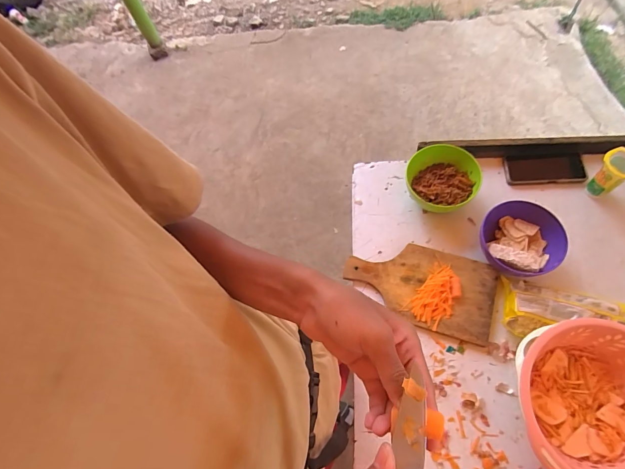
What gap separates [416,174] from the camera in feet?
2.392

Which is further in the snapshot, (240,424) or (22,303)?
(240,424)

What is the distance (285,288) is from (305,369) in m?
0.162

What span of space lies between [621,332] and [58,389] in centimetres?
68.6

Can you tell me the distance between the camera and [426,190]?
688mm

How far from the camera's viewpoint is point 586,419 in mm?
479

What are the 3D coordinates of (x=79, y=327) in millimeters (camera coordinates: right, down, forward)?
(-114, 46, 172)

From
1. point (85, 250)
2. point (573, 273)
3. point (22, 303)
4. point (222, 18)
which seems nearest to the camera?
point (22, 303)

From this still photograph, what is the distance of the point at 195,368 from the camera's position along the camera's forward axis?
24.0cm

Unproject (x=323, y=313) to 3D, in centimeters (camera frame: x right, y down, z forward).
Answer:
(1.0, 6.2, 25.6)

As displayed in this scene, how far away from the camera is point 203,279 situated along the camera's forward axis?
0.295 meters

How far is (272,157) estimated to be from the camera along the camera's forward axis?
1.836 m

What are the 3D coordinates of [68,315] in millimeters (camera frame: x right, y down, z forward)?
(-117, 40, 169)

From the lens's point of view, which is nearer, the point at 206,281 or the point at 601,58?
the point at 206,281

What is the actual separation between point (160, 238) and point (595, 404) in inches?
26.70

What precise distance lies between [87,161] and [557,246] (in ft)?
2.348

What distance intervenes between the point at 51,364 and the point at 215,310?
0.463ft

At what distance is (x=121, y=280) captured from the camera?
0.201m

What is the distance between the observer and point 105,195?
0.229 metres

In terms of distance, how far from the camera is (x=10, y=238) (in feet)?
0.523

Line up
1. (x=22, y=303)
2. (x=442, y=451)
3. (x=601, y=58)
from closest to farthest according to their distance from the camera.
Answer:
(x=22, y=303) < (x=442, y=451) < (x=601, y=58)

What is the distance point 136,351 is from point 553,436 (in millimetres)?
619

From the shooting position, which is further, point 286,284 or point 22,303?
point 286,284
